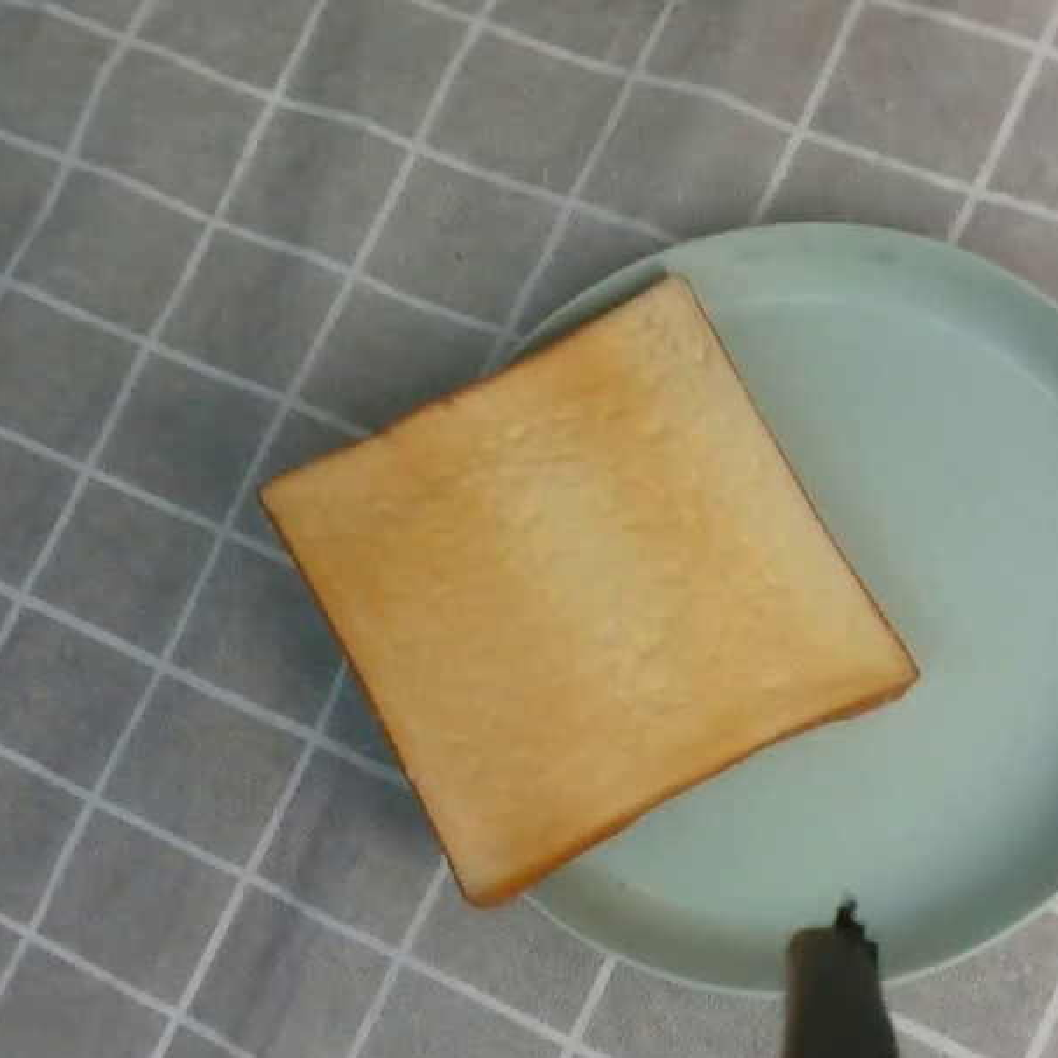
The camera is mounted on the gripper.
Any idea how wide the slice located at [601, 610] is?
4.3 inches.

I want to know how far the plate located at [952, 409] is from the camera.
15.3 inches.

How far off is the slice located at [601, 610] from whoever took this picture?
14.4 inches.

